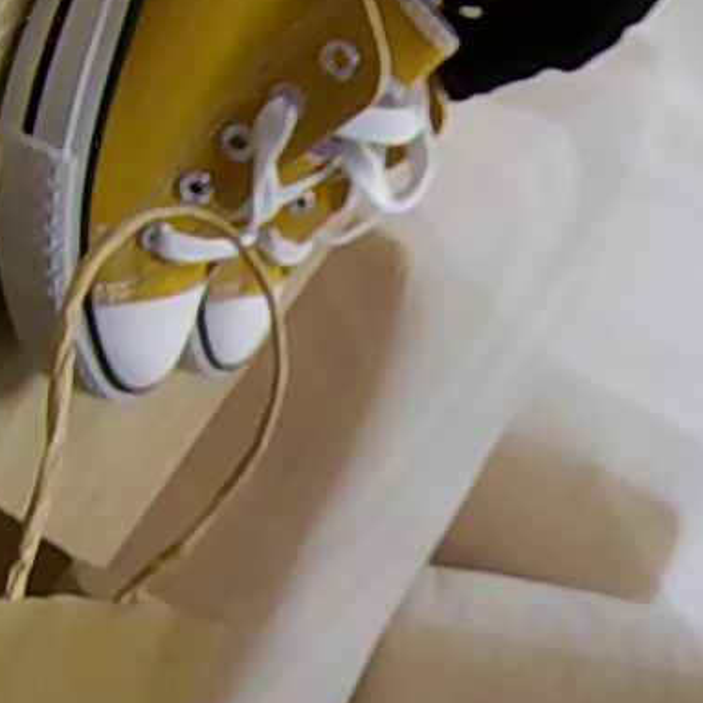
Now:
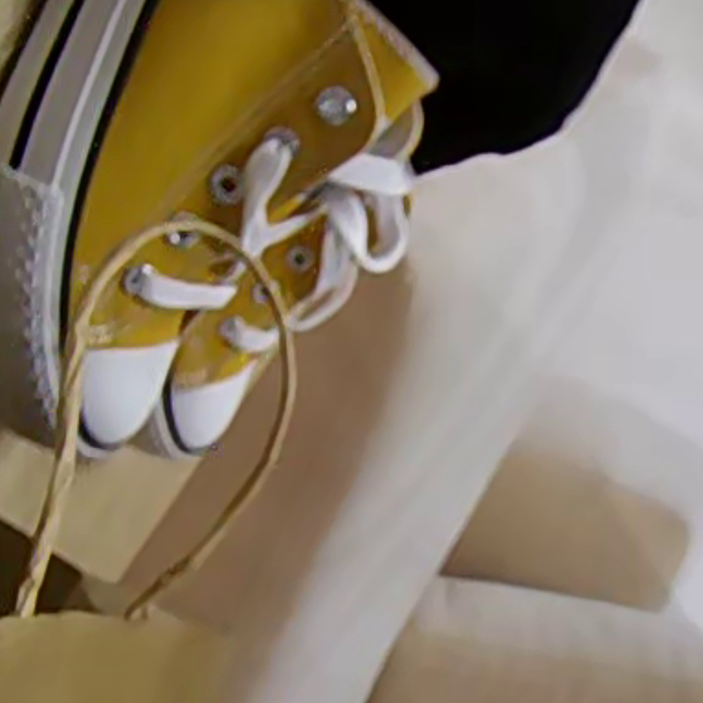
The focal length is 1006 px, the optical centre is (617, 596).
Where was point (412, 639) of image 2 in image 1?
[400, 629]
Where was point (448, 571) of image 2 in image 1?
[438, 561]
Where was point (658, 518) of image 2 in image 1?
[648, 510]
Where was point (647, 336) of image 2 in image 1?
[640, 329]
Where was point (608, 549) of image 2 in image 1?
[598, 541]
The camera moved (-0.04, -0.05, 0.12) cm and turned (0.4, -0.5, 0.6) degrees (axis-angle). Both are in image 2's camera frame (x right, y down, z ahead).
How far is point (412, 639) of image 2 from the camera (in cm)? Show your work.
In image 1: (400, 629)
Lens distortion: small
With the camera's turn undone = (400, 629) rotated by (-0.4, 0.5, -0.6) degrees = (410, 638)
Disparity in x = 410 − 412 = -2 px, too small to triangulate
Estimated depth ≈ 55.5 cm
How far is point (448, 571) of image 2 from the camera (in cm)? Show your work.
In image 1: (438, 561)
Lens distortion: small
With the camera's turn undone = (438, 561) rotated by (-0.4, 0.5, -0.6) degrees = (447, 570)
Disparity in x = 447 − 448 = -1 px, too small to triangulate
Estimated depth ≈ 57.8 cm
